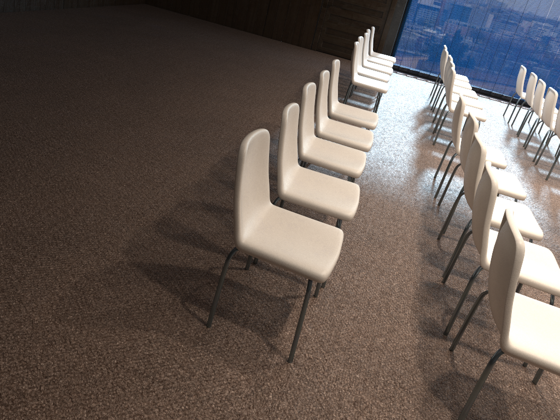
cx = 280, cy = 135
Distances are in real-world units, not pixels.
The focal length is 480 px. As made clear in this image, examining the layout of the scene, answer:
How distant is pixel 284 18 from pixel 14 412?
8.91 meters

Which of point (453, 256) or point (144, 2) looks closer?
point (453, 256)

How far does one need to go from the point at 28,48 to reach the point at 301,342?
4.98 meters

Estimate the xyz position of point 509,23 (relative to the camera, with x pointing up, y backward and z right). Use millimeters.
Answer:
(2113, -8982, 4299)

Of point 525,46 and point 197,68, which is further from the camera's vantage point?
point 525,46

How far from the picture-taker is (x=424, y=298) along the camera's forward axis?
285 cm

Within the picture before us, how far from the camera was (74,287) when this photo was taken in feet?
7.54

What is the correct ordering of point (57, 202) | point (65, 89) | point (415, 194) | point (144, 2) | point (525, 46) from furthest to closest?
point (144, 2), point (525, 46), point (65, 89), point (415, 194), point (57, 202)

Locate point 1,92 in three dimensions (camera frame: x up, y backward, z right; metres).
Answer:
(0.39, -4.28, -2.49)

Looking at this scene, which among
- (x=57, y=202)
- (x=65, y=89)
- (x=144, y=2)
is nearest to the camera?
(x=57, y=202)

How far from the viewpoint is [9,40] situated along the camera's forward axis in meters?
5.77

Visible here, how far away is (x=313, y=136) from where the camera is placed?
358cm

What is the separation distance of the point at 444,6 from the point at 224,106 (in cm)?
584

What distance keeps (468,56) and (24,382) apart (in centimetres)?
921

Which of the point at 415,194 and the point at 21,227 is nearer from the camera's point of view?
the point at 21,227

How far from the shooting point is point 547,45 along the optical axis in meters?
8.96

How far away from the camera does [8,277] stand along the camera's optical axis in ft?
7.43

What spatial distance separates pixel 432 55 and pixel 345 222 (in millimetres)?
6941

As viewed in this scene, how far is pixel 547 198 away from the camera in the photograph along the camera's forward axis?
490 centimetres

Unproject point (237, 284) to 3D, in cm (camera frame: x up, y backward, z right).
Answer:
(-80, -258, -23)

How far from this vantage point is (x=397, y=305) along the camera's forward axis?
8.93 ft

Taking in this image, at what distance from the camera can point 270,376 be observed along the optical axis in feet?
6.80

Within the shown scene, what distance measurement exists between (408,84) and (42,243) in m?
7.42
